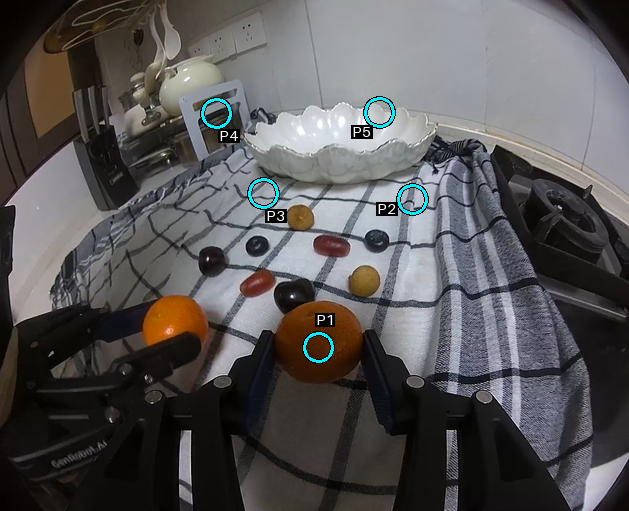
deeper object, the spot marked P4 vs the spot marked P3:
the spot marked P4
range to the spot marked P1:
0.10 m
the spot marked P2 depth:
0.24 m
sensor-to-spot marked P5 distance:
0.38 m
